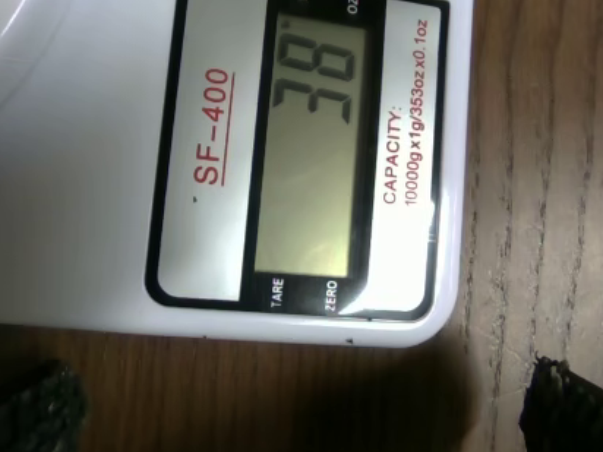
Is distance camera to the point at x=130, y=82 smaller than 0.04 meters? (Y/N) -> N
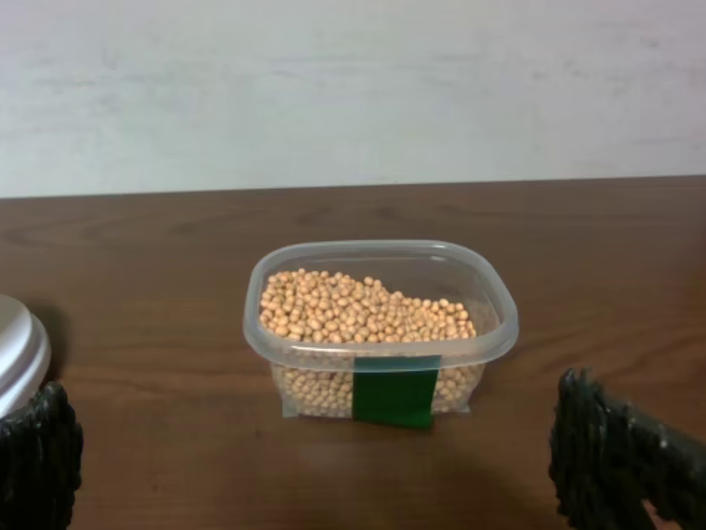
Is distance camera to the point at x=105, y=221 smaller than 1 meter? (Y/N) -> Y
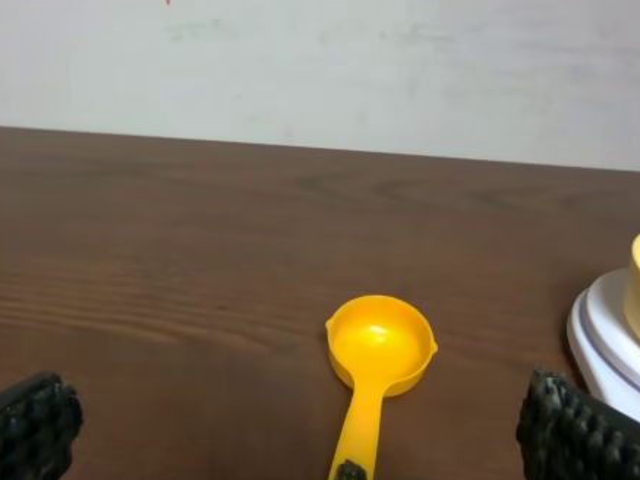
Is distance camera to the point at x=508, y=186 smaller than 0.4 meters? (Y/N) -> N
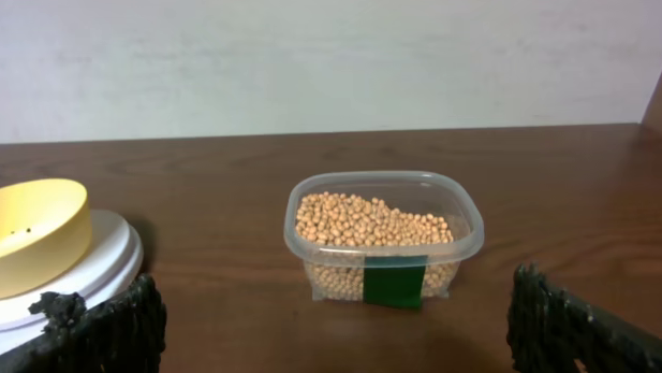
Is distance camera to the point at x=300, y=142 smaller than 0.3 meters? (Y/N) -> N
